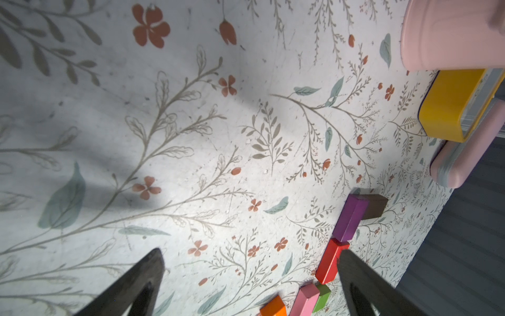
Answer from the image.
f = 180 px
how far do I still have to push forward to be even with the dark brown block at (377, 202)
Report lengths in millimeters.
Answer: 131 mm
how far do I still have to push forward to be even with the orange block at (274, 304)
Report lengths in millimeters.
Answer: 54 mm
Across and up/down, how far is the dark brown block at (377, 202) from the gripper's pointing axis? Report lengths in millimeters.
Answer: right 174 mm and down 74 mm
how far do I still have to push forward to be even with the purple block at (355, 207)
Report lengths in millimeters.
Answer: 108 mm
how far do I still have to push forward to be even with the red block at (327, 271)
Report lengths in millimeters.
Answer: 87 mm
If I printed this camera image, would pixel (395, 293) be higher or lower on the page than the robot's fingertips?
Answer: lower
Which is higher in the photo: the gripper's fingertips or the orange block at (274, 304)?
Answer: the gripper's fingertips
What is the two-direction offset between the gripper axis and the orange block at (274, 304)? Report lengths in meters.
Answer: right 0.027 m and down 0.157 m
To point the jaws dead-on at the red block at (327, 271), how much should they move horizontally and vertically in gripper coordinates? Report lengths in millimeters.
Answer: right 102 mm and down 149 mm
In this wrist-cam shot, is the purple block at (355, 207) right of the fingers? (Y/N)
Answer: Y
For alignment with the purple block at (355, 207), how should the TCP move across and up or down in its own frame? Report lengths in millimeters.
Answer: right 128 mm and down 63 mm
